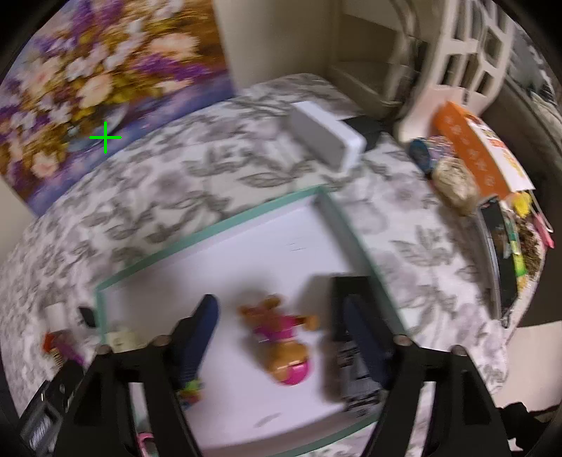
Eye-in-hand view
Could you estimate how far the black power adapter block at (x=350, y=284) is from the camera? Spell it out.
Seventeen centimetres.

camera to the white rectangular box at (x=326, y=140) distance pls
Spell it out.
Twenty-four centimetres.

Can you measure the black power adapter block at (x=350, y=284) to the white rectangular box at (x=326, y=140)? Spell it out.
Seventeen centimetres.

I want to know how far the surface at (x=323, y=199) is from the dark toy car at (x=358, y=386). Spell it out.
Eighteen centimetres.

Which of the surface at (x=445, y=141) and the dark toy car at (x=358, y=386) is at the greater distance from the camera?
The surface at (x=445, y=141).

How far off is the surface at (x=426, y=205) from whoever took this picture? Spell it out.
Twenty-three centimetres.

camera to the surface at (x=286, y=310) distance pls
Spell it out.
Nineteen centimetres.

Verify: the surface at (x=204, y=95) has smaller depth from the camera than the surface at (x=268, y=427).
No.

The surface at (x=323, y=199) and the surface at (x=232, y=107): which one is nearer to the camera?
The surface at (x=323, y=199).

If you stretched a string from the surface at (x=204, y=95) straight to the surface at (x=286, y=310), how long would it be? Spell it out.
Thirty-eight centimetres.

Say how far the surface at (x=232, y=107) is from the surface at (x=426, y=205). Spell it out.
Thirty-five centimetres.

